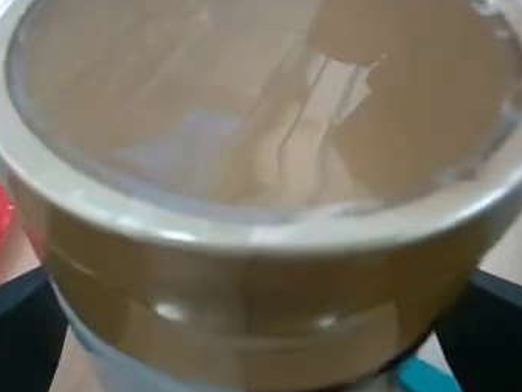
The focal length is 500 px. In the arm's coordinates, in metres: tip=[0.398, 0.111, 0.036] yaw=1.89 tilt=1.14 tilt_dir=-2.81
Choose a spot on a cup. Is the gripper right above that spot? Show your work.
Cup: at (270, 175)
Going straight down, the gripper lands at: (252, 374)
Offset right in the picture ≈ 0.004 m
Offset up in the picture ≈ 0.011 m
Picture right, in the arm's axes = (cos(yaw), sin(yaw)) = (cos(1.89), sin(1.89)) = (-0.314, 0.949)
Picture up, in the arm's axes = (-sin(yaw), cos(yaw)) = (-0.949, -0.314)
Move = offset right × picture right + offset up × picture up = 0.004 × (-0.314, 0.949) + 0.011 × (-0.949, -0.314) = (-0.012, 0.000) m
Target = tip + move = (0.398, 0.111) + (-0.012, 0.000) = (0.386, 0.111) m
Length of the move = √((-0.012)² + 0.000²) = 0.012 m
Lined up (within 0.02 m)? 0.012 < 0.02, so yes
